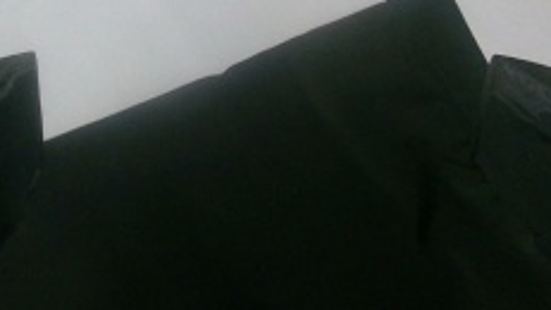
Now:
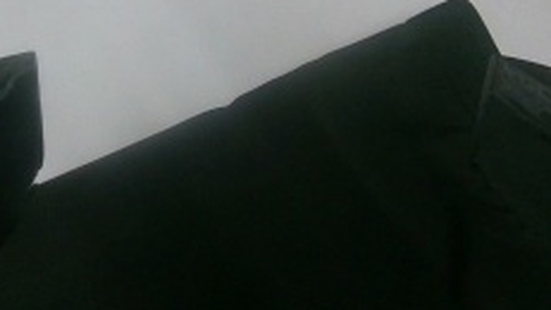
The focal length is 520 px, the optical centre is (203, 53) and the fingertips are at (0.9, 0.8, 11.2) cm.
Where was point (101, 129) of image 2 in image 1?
[103, 93]
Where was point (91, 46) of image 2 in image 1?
[95, 20]
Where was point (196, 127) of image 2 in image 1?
[192, 94]
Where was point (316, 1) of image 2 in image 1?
out of view
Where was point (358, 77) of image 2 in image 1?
[341, 50]
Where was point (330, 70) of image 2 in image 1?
[315, 45]
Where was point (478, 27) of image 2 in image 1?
[453, 9]
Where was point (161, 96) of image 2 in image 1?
[158, 64]
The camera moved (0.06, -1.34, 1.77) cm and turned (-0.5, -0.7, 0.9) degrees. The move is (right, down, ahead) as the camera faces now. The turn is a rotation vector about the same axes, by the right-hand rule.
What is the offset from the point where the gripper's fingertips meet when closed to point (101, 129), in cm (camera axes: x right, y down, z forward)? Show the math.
Same point in image 1: (103, 93)
Lens distortion: small
With the camera's turn undone = (103, 93) rotated by (0.5, 0.7, -0.9) degrees = (110, 90)
Shift in y = 90 - 129 = -39 px
Pixels from centre = 90 - 53 = 37 px
Depth = (focal length · move down - pixels from centre · move ahead) / shift = (520 · (-1.34) - 37 · 1.77) / (-39) = (-696.8 - 65.49) / (-39) = -762.29 / (-39) = 19.5 cm
Right of the camera = (x - centre x) · depth / focal length = (101 - 203) · 19.5 / 520 = -3.8 cm
Down from the camera = (y - centre y) · depth / focal length = (129 - 53) · 19.5 / 520 = 2.9 cm
From the fingertips = (right, down, depth) - fingertips = (-3.8, 2.9, 19.5) - (0.9, 0.8, 11.2) = (-4.7, 2.1, 8.3) cm
Between the fingers? no
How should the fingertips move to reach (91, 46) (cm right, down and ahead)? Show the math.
Same point in image 1: (95, 20)
Lens distortion: small
With the camera's turn undone = (95, 20) rotated by (0.5, 0.7, -0.9) degrees = (101, 17)
Shift in y = 17 - 46 = -29 px
Pixels from centre = 17 - 53 = -36 px
Depth = (focal length · move down - pixels from centre · move ahead) / shift = (520 · (-1.34) - (-36) · 1.77) / (-29) = (-696.8 - (-63.72)) / (-29) = -633.08 / (-29) = 21.8 cm
Right of the camera = (x - centre x) · depth / focal length = (91 - 203) · 21.8 / 520 = -4.7 cm
Down from the camera = (y - centre y) · depth / focal length = (46 - 53) · 21.8 / 520 = -0.3 cm
From the fingertips = (right, down, depth) - fingertips = (-4.7, -0.3, 21.8) - (0.9, 0.8, 11.2) = (-5.6, -1.1, 10.6) cm
Between the fingers? no
